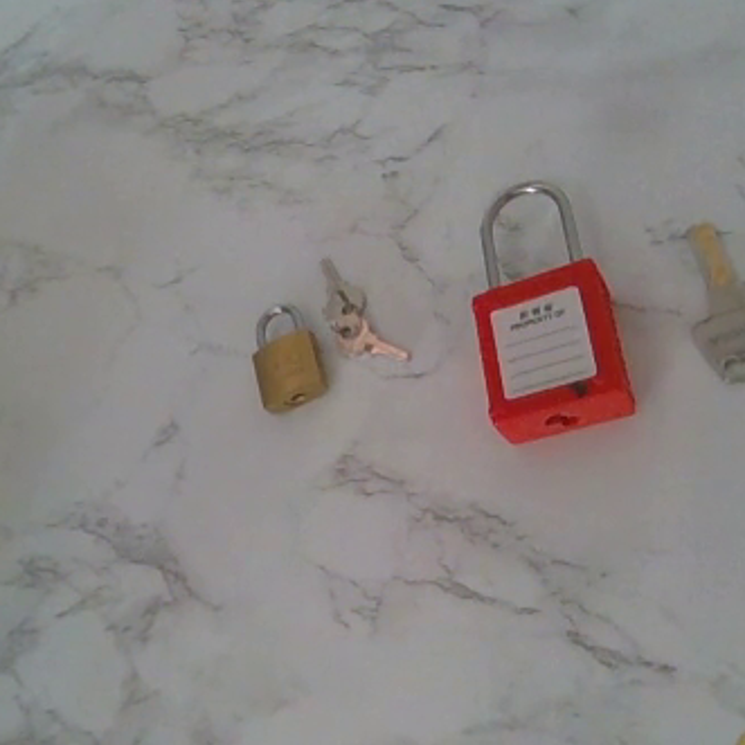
Q1. Suppose a straight sweep across the picture passes the red padlock near (554, 363) and then the brass padlock near (289, 358). Does it end on the right or left side?
A1. left

Q2. Working left-to-right across the frame, which of the brass padlock near (289, 358) and the red padlock near (554, 363) gets handled last, the red padlock near (554, 363) or the brass padlock near (289, 358)?
A2. the red padlock

